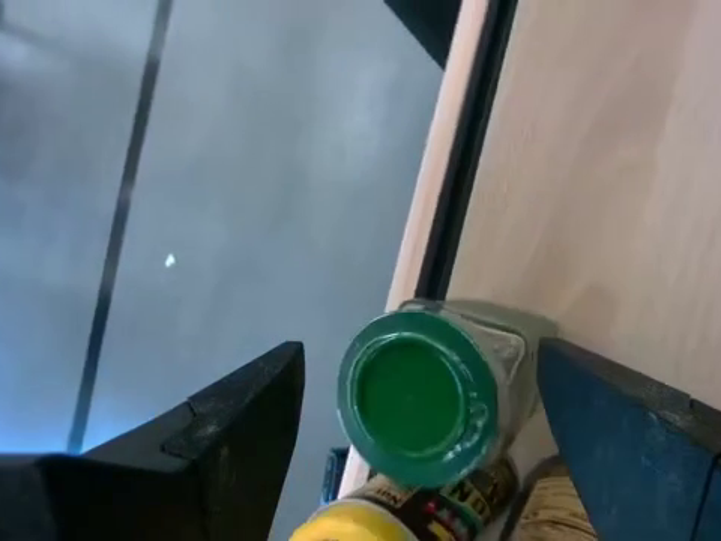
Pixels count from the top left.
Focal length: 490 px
Q1. Measure the straight-line distance from the green-lidded jar at <413, 398> to the surface at <666, 445>.
A1. 0.06 metres

Q2. Estimate the camera's range to the surface at <340, 134>.
A2. 1.28 metres

Q3. The surface at <257, 308> from the surface at <305, 274>, distance?
A3. 0.19 metres

Q4. What is the distance between the camera and the surface at <5, 260>?
A4. 2.15 metres

Q5. Say the depth of the green-lidded jar at <413, 398>.
A5. 0.12 metres

